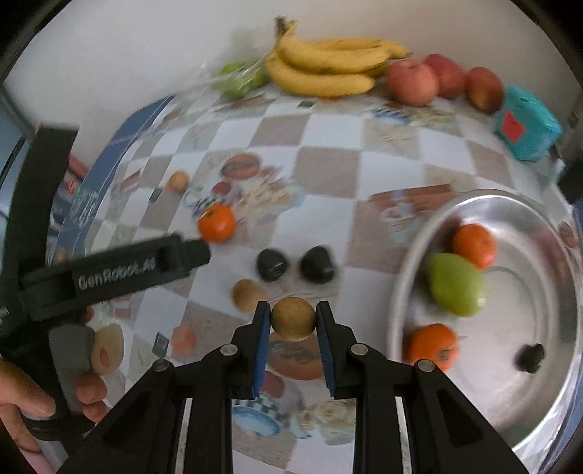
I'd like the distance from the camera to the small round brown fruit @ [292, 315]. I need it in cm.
11.5

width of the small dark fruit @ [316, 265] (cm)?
2.5

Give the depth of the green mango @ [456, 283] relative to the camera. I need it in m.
0.119

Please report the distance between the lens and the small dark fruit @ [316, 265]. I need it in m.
0.160

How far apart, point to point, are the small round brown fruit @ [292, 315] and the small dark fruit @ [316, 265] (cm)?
5.4

